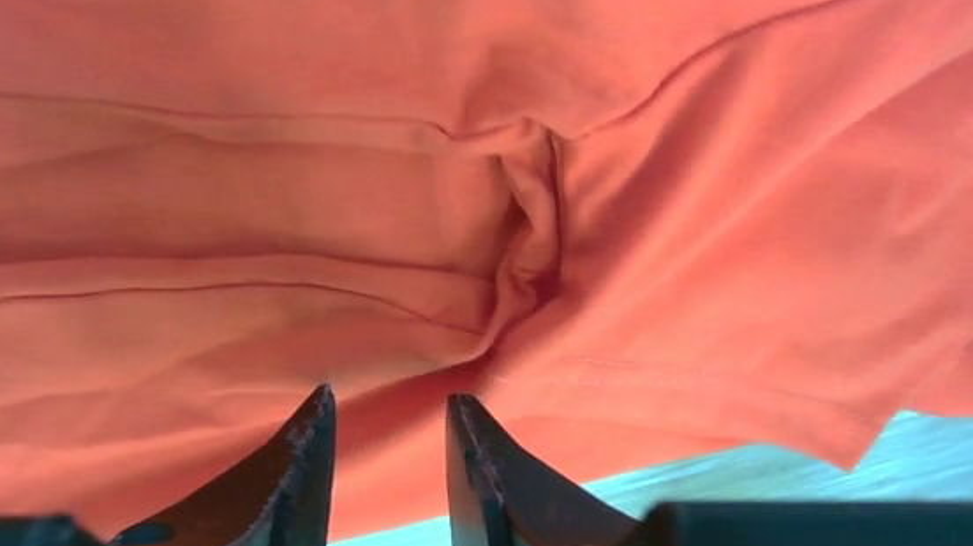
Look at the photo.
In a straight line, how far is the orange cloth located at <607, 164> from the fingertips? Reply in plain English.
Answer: 3 inches in a straight line.
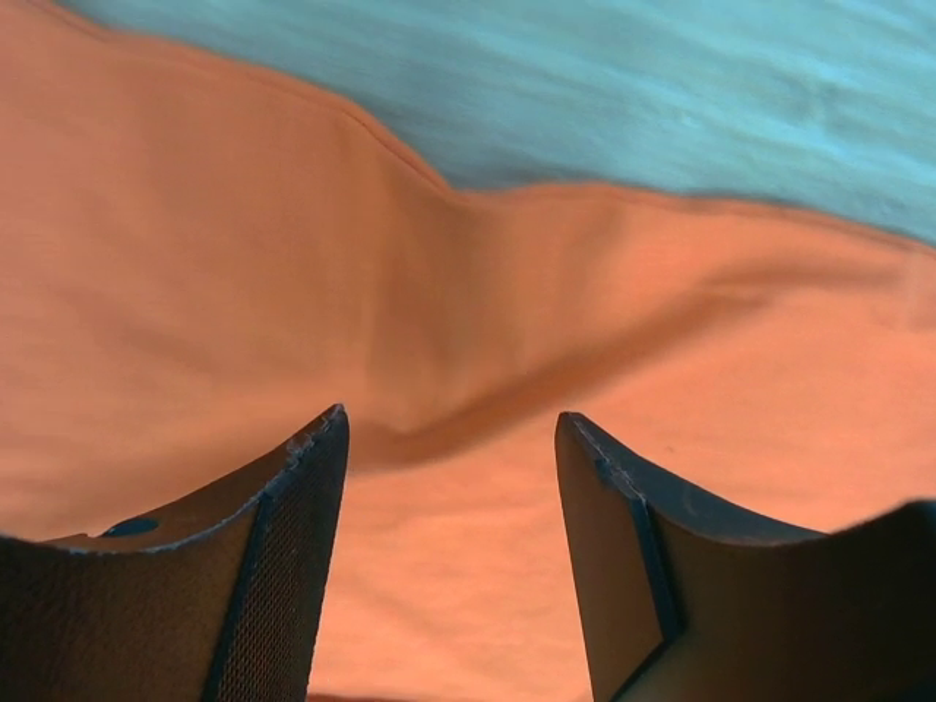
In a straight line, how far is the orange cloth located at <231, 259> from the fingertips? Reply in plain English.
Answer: 3 inches in a straight line.
